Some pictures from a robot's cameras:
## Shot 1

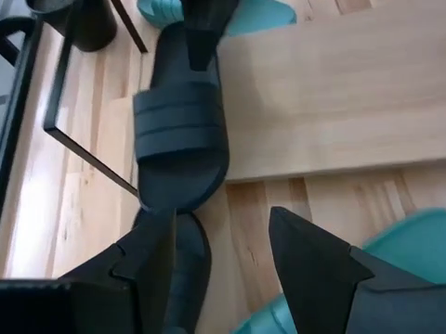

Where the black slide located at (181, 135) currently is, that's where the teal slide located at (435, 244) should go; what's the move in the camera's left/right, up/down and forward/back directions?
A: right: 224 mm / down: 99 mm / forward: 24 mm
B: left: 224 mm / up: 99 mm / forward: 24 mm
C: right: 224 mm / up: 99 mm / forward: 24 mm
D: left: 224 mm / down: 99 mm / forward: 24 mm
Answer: B
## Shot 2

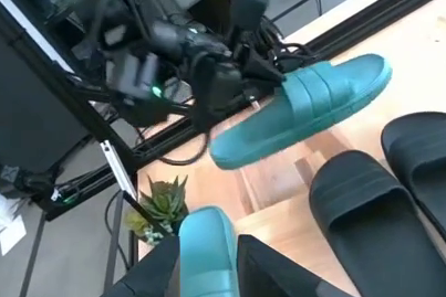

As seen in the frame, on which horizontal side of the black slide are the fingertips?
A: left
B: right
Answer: A
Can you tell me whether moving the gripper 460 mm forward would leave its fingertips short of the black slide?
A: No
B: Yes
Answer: A
